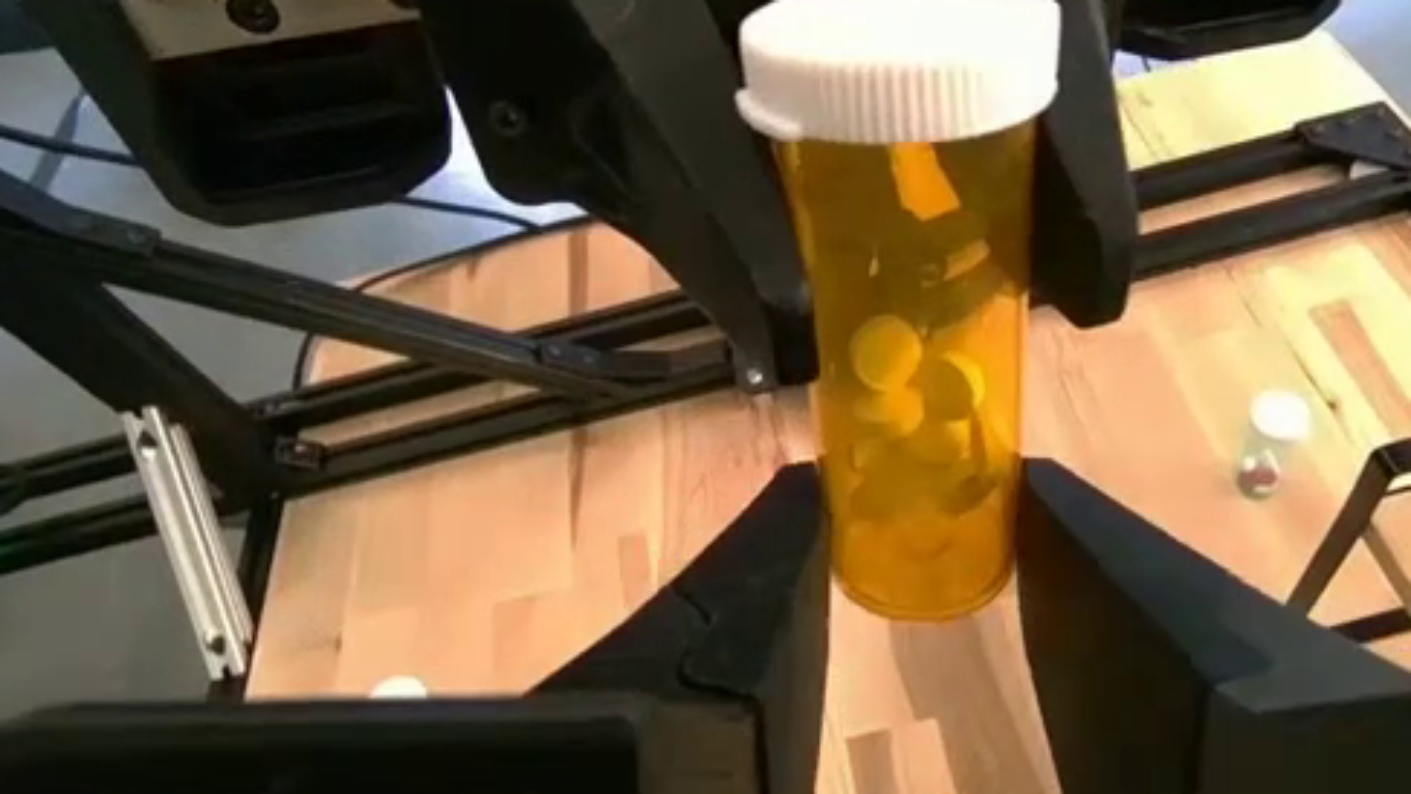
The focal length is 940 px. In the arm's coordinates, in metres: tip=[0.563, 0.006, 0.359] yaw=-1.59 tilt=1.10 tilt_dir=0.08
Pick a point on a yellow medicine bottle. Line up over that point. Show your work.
Yellow medicine bottle: at (899, 68)
Spot straight below the gripper: (928, 499)
Offset right in the picture ~ 0.004 m
Offset up in the picture ~ 0.007 m
Picture right, in the arm's axes = (cos(yaw), sin(yaw)) = (cos(-1.59), sin(-1.59)) = (-0.019, -1.000)
Picture up, in the arm's axes = (-sin(yaw), cos(yaw)) = (1.000, -0.019)
Move = offset right * picture right + offset up * picture up = 0.004 * (-0.019, -1.000) + 0.007 * (1.000, -0.019) = (0.007, -0.004) m
New position = tip + move = (0.563, 0.006) + (0.007, -0.004) = (0.570, 0.002) m
Length of the move = sqrt(0.007**2 + (-0.004)**2) = 0.008 m
Already lined up (within 0.02 m)? 0.008 < 0.02, so yes
